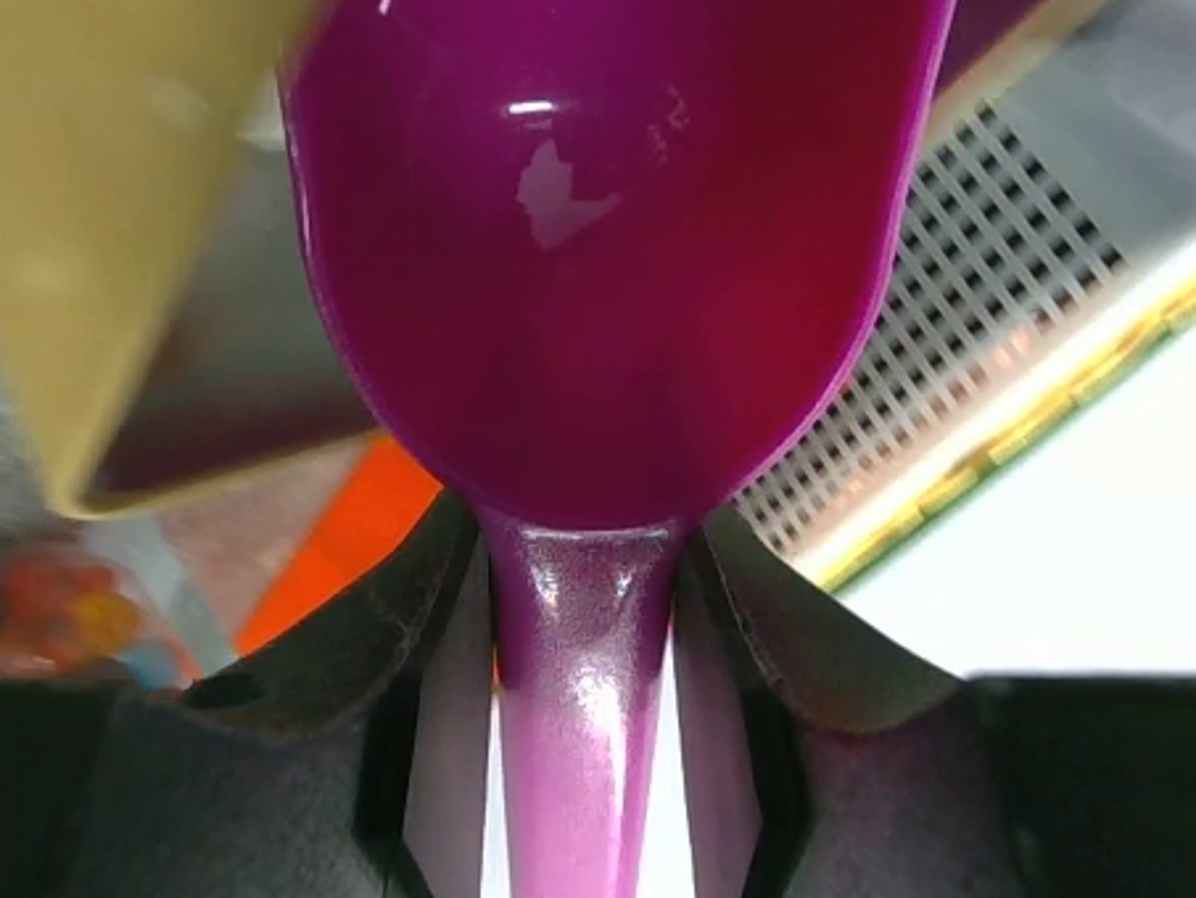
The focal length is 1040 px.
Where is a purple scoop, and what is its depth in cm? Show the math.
Pixel: (658, 130)
Endpoints: (297, 207), (858, 348)
Size in the image = sqrt((858 - 297)^2 + (348 - 207)^2) = 578 px
Physical size: about 5.8 cm
Depth = focal length * physical size / size in the image = 1040 * 5.8 / 578 = 10.4 cm
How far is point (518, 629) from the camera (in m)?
0.118
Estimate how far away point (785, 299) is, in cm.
10.8
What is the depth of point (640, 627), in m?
0.118
